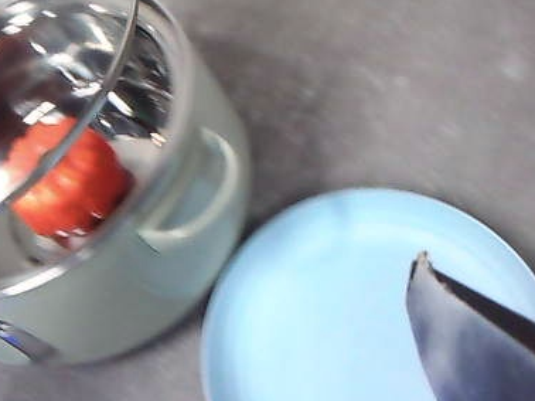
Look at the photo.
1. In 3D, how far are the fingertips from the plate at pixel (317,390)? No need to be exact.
Approximately 28 cm.
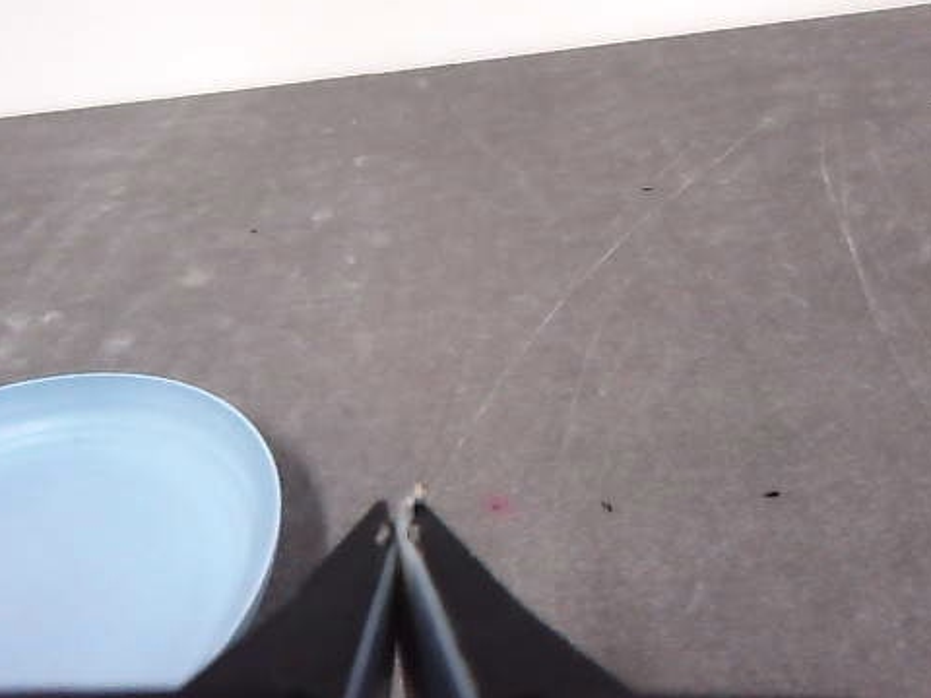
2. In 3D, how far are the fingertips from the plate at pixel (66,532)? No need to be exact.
Approximately 22 cm.
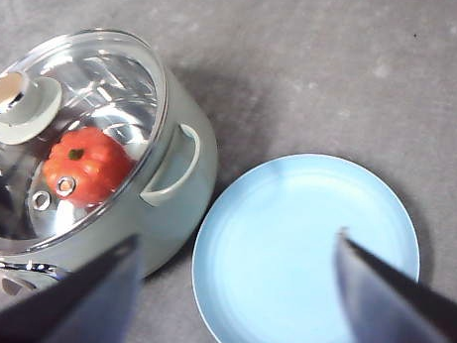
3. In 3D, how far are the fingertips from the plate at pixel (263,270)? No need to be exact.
Approximately 29 cm.
